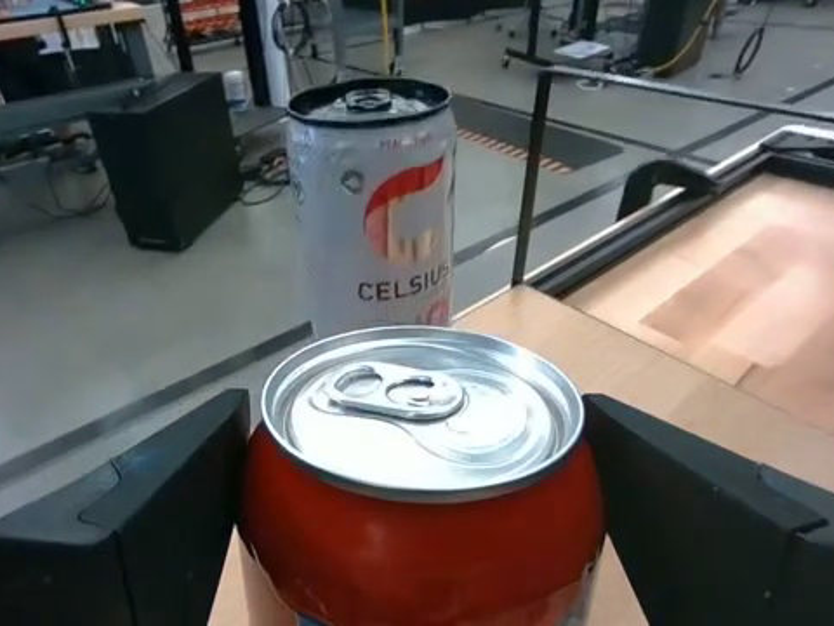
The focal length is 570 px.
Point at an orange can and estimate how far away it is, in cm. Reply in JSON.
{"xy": [423, 506], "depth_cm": 7.5}
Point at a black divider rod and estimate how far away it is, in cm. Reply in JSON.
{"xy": [542, 77], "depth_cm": 30.0}
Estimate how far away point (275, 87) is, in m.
3.220
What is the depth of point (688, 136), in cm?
293.6
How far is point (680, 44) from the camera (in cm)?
375.4
